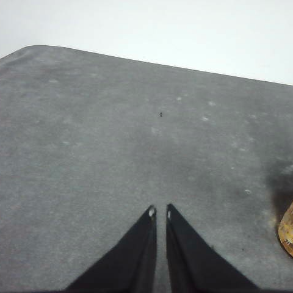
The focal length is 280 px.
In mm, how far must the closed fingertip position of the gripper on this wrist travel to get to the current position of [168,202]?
184

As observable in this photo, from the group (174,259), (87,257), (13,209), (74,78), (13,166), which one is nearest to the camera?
(174,259)

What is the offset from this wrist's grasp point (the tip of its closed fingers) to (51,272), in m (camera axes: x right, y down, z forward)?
(-0.083, 0.071, 0.104)

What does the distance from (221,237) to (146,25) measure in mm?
537

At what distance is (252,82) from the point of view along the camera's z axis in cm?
69.0

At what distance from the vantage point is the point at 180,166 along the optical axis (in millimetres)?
359

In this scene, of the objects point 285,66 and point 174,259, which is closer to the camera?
point 174,259

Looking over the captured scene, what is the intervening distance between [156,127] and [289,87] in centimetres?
44.7

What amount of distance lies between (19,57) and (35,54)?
41mm

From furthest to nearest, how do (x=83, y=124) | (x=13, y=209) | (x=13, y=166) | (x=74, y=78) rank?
1. (x=74, y=78)
2. (x=83, y=124)
3. (x=13, y=166)
4. (x=13, y=209)

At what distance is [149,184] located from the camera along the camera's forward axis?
12.78 inches

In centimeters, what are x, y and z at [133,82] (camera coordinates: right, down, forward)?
(-2.6, -13.5, 58.7)

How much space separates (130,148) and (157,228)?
0.457ft

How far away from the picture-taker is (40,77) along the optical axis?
549 millimetres

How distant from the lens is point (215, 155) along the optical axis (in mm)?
391

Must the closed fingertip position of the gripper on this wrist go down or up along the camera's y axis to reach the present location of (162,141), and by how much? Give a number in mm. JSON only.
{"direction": "up", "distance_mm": 37}

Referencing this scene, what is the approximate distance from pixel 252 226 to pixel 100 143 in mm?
219

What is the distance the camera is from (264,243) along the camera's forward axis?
270 mm

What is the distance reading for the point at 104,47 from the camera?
2.273 ft

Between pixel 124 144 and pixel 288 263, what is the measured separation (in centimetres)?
24.0

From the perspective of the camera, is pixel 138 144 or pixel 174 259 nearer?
pixel 174 259

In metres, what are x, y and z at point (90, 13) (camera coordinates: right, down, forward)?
(-0.130, -0.307, 0.652)

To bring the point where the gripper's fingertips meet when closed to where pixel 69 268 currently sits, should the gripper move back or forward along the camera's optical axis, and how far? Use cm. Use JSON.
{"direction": "forward", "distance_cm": 10.9}

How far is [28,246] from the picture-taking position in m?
0.244

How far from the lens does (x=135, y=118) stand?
454mm

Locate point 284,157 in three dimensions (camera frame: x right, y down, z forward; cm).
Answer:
(20.6, 1.7, 40.5)

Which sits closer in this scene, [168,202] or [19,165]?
[168,202]
